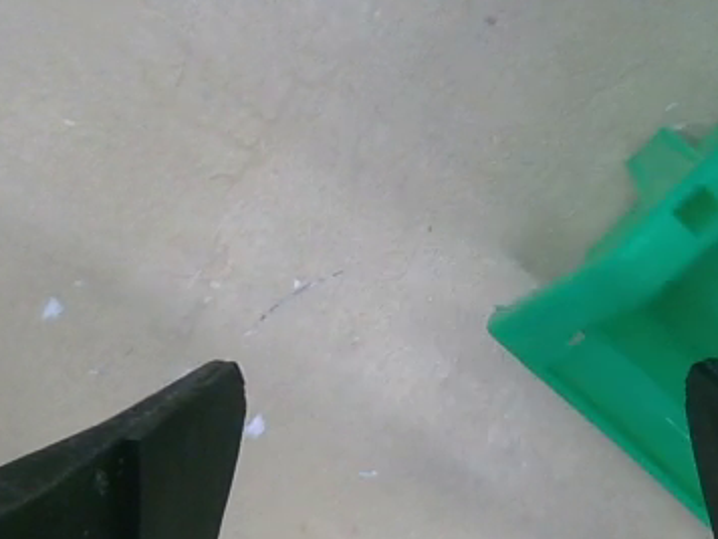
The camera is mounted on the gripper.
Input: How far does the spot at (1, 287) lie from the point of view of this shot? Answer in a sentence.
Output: The depth at the spot at (1, 287) is 25.7 cm.
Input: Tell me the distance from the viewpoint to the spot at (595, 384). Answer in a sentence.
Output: From where the picture was taken, the spot at (595, 384) is about 20.6 cm away.
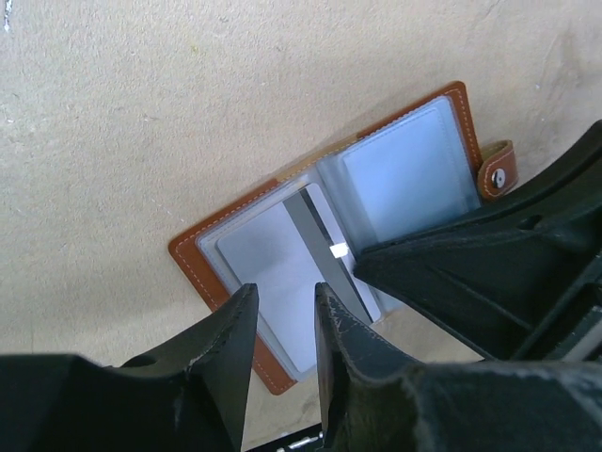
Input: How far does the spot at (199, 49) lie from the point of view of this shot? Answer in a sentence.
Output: The depth at the spot at (199, 49) is 14.8 cm.
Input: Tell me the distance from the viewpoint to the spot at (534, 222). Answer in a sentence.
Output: From where the picture was taken, the spot at (534, 222) is about 13.7 cm away.
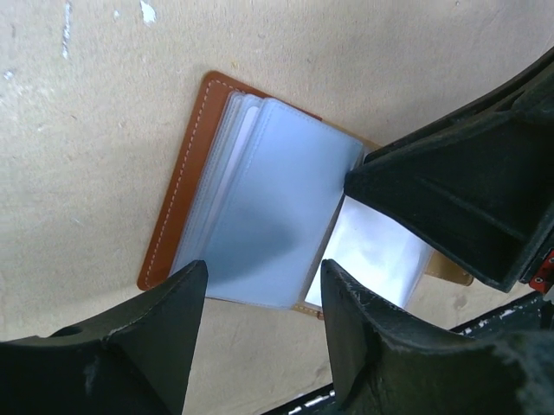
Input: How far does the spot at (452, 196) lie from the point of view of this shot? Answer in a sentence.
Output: The depth at the spot at (452, 196) is 12.8 cm.
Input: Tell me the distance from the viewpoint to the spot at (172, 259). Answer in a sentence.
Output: From where the picture was taken, the spot at (172, 259) is about 16.1 cm away.
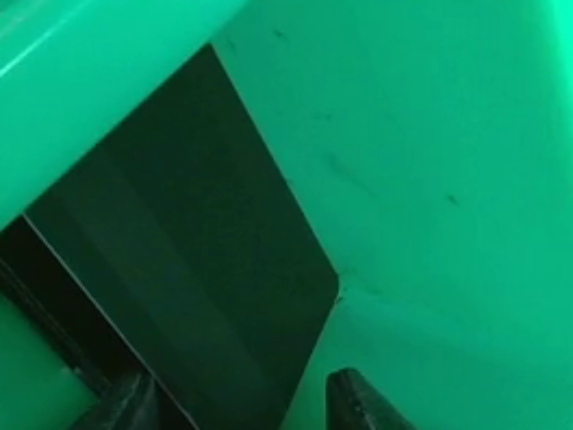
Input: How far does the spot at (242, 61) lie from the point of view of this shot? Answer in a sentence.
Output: The depth at the spot at (242, 61) is 15.5 cm.
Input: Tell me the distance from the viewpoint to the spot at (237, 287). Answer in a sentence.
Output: From where the picture was taken, the spot at (237, 287) is about 16.9 cm away.
